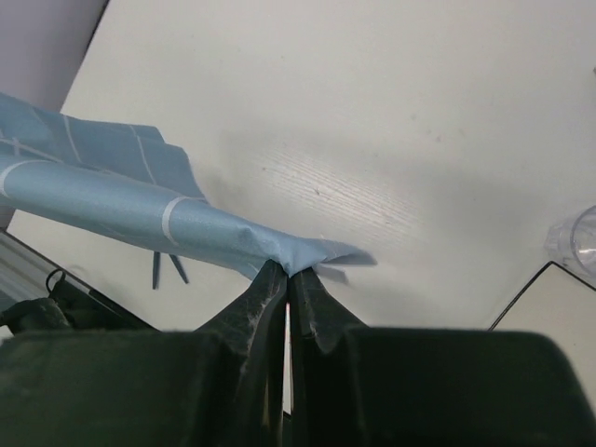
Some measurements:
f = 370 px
Operator: The surface at (56, 273) and the surface at (594, 223): which one is nearer to the camera?
Robot: The surface at (594, 223), it seems.
Operator: Which is closer: the surface at (291, 248), the surface at (427, 103)?
Robot: That would be the surface at (291, 248).
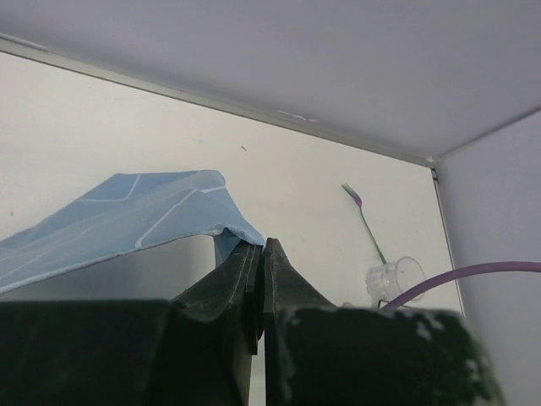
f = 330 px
Operator: The surface at (18, 157) and the surface at (375, 277): which one is nearer to the camera?
Robot: The surface at (18, 157), it seems.
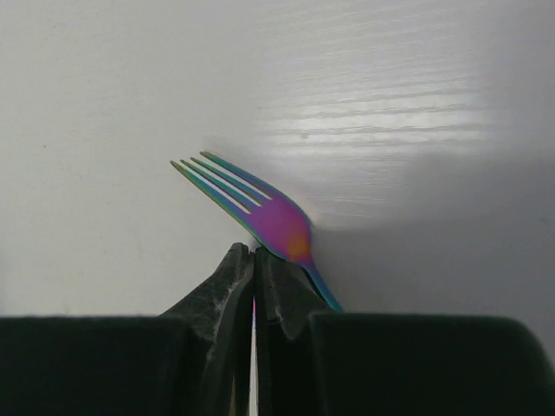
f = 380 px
Operator: The surface at (63, 293) and the surface at (122, 329): which one is nearer to the camera?
Robot: The surface at (122, 329), it seems.
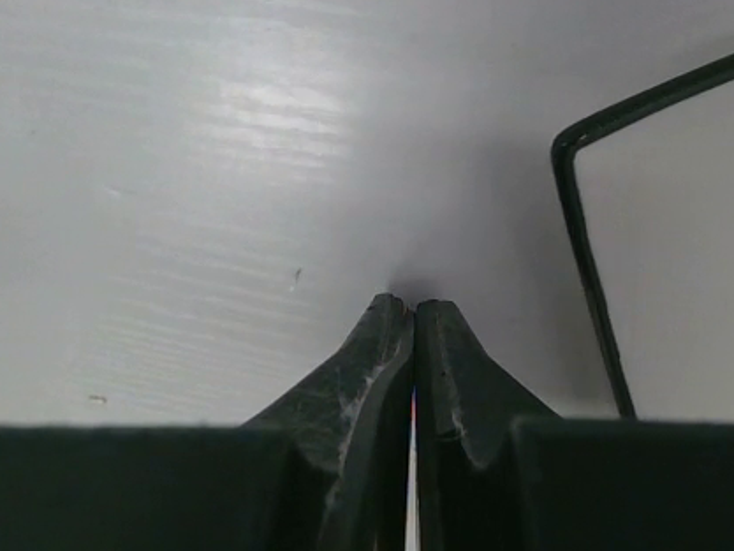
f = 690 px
Operator: The surface at (704, 81) and the surface at (250, 249): which one is nearer to the camera?
Robot: The surface at (704, 81), it seems.
